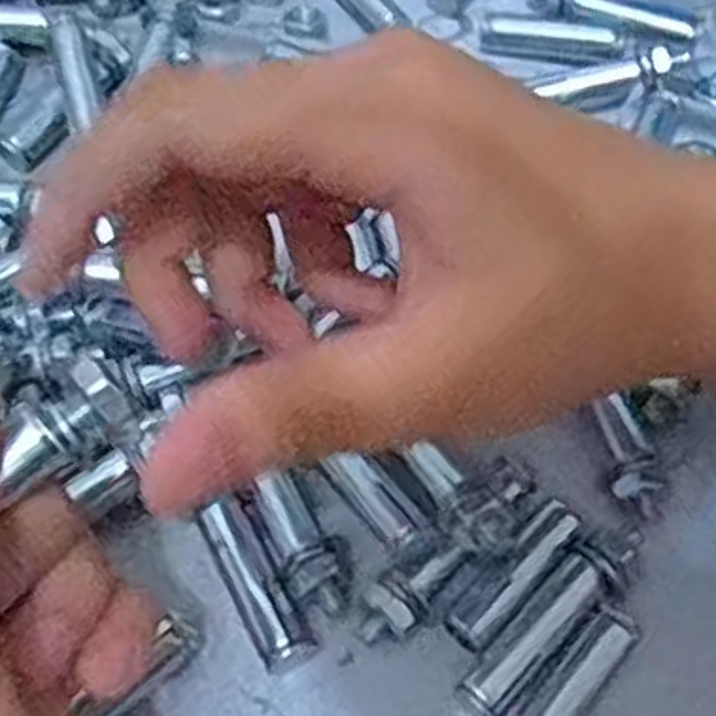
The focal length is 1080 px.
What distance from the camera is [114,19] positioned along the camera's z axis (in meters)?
0.35

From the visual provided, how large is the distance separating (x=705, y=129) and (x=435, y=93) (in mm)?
173

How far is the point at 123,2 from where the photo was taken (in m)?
0.35

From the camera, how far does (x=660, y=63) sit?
309mm

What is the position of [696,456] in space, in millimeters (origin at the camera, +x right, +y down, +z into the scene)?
(83, 24, 264)

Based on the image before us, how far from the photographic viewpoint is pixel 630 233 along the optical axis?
0.18 meters

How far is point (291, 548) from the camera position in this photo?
0.812ft

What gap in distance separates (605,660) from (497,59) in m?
0.19

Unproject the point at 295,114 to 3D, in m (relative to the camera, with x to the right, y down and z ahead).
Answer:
(-0.010, -0.038, 0.170)

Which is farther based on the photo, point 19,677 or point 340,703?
point 340,703

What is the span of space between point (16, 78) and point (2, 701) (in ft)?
0.78

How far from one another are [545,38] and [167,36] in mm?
118

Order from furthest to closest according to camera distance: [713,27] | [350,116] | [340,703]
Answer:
1. [713,27]
2. [340,703]
3. [350,116]

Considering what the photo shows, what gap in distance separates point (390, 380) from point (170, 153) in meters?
0.05

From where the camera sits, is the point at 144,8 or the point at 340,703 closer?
the point at 340,703

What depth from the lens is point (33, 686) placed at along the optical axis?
17.7cm

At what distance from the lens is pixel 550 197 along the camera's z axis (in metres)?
0.18

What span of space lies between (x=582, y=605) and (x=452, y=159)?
0.12 m

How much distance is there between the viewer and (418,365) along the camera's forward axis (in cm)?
17.8

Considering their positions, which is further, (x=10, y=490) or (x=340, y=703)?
(x=340, y=703)

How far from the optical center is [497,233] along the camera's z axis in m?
0.17

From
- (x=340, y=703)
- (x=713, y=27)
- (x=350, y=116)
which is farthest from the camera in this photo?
(x=713, y=27)

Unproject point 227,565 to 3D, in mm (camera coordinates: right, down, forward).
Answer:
(-29, 47, 249)
